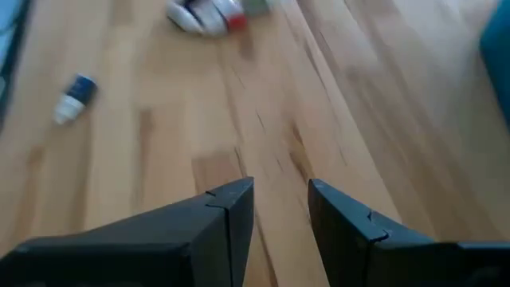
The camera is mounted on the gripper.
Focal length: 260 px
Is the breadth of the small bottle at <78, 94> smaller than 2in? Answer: Yes.
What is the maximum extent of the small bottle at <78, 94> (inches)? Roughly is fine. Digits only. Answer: 2
